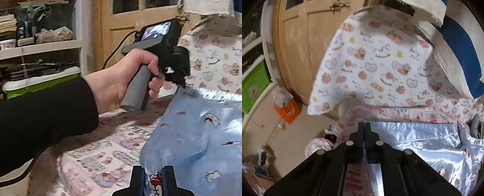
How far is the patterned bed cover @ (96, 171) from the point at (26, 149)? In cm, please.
9.2 cm.

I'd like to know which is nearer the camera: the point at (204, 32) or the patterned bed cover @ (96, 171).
The patterned bed cover @ (96, 171).

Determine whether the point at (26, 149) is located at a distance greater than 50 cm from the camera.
No.

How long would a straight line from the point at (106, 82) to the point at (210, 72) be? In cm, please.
43.0 cm.

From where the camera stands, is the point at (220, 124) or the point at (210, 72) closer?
The point at (220, 124).

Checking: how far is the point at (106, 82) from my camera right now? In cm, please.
30.1 cm.

